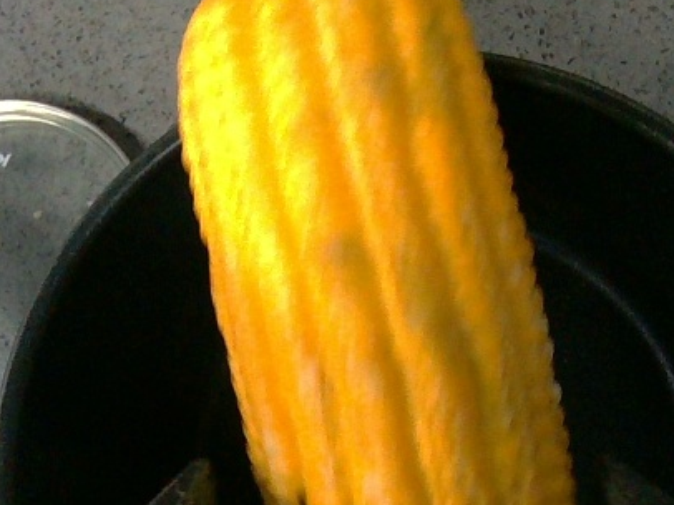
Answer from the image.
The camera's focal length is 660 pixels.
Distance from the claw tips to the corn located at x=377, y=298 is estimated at 3.2 centimeters.
